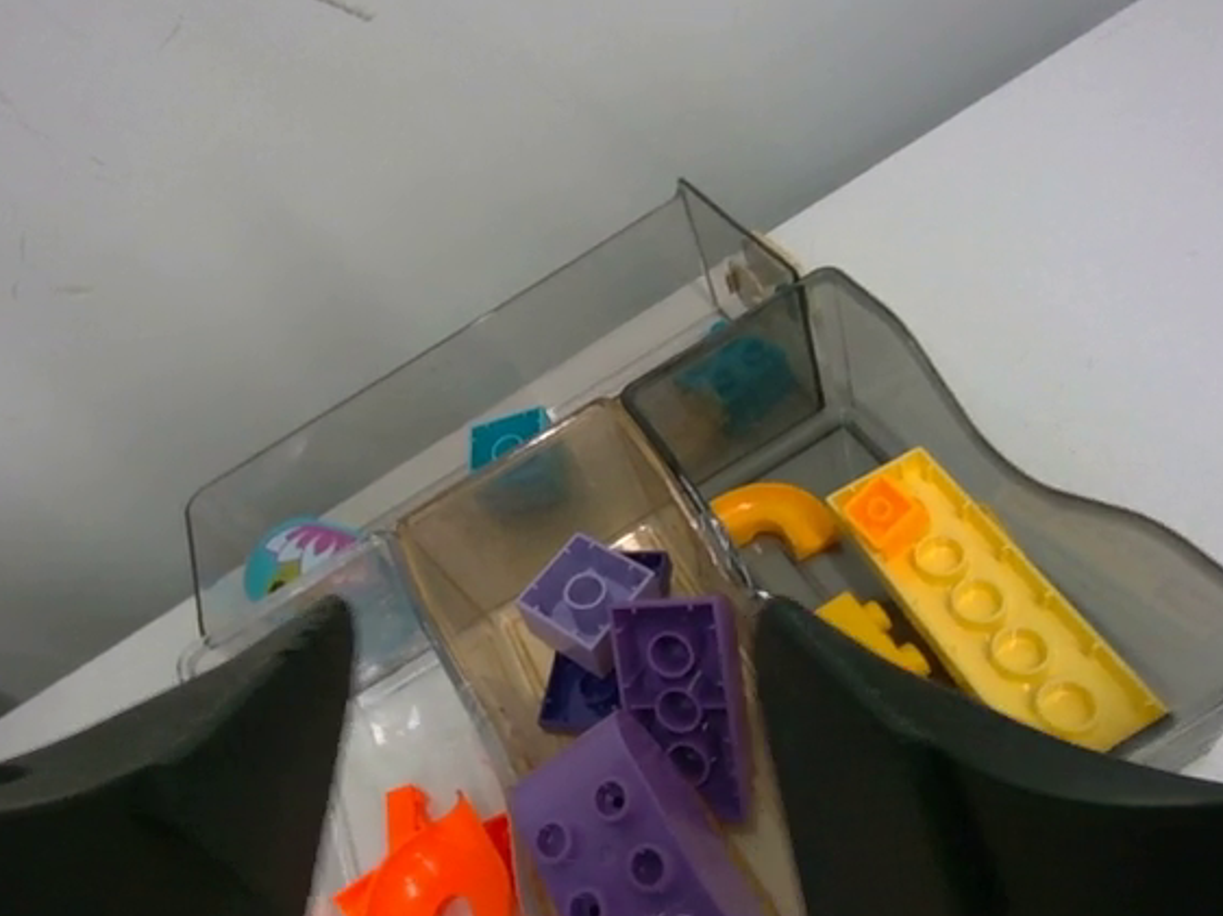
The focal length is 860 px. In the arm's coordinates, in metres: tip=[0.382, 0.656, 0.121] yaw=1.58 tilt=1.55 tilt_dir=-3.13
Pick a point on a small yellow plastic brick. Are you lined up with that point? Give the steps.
Small yellow plastic brick: at (1013, 640)
Where the gripper would land if lowered straight down: (645, 753)
Error right in the picture ≈ 0.089 m
Error up in the picture ≈ 0.027 m
Picture right, in the arm's axes = (cos(yaw), sin(yaw)) = (cos(1.58), sin(1.58)) = (-0.009, 1.000)
Picture up, in the arm's axes = (-sin(yaw), cos(yaw)) = (-1.000, -0.009)
Move = error right * picture right + error up * picture up = 0.089 * (-0.009, 1.000) + 0.027 * (-1.000, -0.009) = (-0.028, 0.089) m
Goal = tip + move = (0.382, 0.656) + (-0.028, 0.089) = (0.354, 0.745) m
Length of the move = sqrt((-0.028)^2 + 0.089^2) = 0.093 m
Lined up (within 0.02 m)? 0.093 >= 0.02, so no
